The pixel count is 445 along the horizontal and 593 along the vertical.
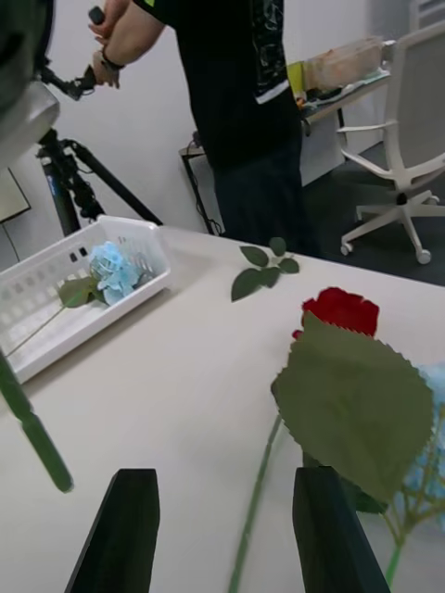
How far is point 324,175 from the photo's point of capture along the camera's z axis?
125.42 inches

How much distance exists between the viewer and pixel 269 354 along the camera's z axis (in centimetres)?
44.6

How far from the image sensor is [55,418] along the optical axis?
0.474 meters

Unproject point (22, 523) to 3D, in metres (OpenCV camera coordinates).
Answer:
(-0.192, 0.222, 0.355)

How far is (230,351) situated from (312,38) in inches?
113.89

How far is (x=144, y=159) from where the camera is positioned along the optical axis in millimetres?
2207

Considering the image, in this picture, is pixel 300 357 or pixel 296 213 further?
pixel 296 213

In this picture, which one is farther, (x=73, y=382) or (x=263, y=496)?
(x=73, y=382)

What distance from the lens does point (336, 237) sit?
222.6 centimetres

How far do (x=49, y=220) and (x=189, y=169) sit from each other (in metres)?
0.911

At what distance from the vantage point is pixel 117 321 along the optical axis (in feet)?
2.082

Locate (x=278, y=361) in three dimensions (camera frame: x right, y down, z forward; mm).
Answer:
(72, 76, 430)

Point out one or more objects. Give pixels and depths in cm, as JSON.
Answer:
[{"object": "blue flower", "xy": [111, 270], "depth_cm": 64.2}]

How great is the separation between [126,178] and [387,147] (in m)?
1.428

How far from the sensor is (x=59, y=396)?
509 millimetres

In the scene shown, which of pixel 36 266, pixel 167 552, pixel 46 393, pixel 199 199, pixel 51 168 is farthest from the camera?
pixel 199 199

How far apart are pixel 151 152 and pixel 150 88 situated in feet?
1.150

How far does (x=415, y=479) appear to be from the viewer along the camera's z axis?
221 mm
